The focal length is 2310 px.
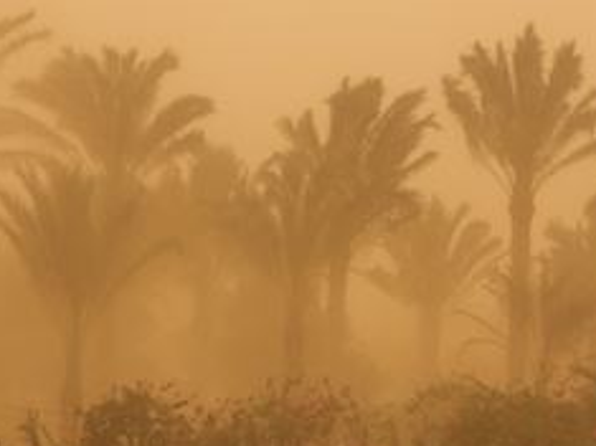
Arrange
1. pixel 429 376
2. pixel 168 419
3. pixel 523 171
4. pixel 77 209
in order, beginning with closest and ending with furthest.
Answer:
pixel 168 419
pixel 77 209
pixel 523 171
pixel 429 376

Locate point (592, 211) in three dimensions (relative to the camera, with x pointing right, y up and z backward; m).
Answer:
(8.65, 0.34, -67.84)

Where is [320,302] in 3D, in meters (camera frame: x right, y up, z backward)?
(0.68, -2.39, -69.26)

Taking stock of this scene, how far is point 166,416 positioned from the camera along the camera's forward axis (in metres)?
32.3

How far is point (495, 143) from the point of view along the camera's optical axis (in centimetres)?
5501

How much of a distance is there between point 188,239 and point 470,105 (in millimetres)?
9265

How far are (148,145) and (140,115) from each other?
741mm

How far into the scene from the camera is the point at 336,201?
157 ft

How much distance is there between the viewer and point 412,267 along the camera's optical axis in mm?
66347

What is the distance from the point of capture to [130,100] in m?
53.2

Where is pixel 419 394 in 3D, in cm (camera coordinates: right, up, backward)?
(189, -266, -3594)

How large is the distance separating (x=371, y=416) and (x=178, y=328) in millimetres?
41272

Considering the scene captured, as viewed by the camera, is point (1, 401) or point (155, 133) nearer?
point (155, 133)

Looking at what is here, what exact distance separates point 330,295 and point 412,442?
2050cm

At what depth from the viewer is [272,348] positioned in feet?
217

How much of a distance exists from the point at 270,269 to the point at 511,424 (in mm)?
15505

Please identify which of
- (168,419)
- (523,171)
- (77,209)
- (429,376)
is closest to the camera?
(168,419)

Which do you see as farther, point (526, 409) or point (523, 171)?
point (523, 171)

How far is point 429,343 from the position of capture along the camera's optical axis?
66.9 meters

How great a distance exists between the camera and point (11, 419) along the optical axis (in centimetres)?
5789

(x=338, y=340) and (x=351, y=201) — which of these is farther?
(x=338, y=340)

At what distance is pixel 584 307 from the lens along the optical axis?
5169 cm

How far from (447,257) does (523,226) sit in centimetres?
1115
